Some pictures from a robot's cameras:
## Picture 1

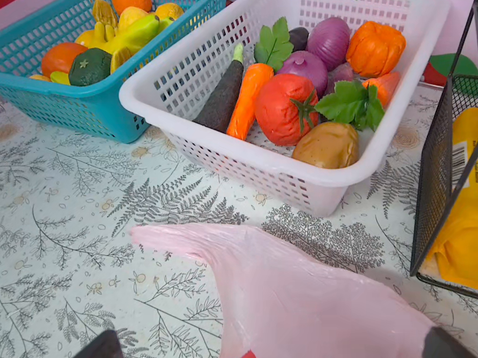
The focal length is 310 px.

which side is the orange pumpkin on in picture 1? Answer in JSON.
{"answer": "right"}
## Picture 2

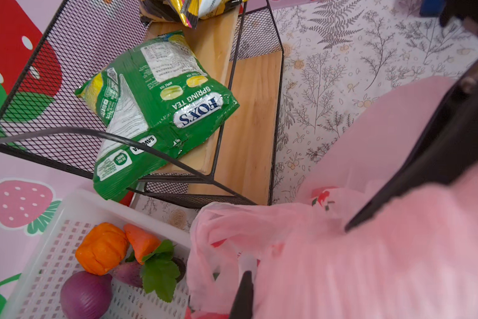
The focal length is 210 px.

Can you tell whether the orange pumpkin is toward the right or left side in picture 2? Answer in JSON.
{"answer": "left"}
